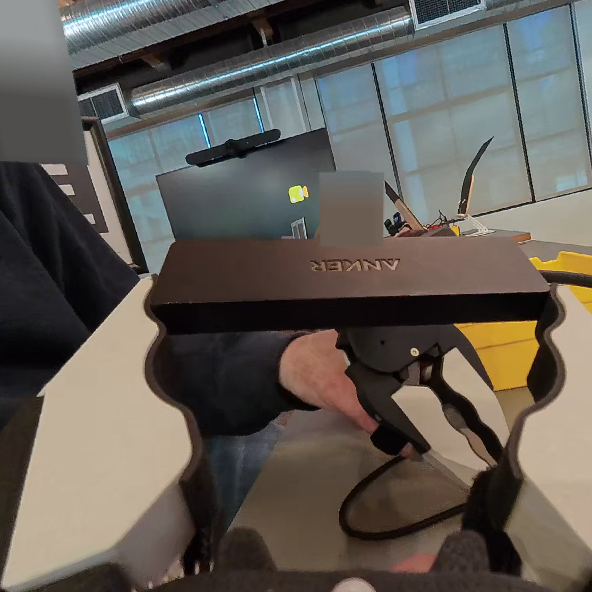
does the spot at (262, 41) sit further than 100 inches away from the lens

yes

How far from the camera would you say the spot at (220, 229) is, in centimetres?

419.0 centimetres

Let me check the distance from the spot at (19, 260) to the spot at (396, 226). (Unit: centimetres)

226.5 centimetres

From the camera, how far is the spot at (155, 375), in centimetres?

9.4 centimetres

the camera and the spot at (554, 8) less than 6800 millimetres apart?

yes

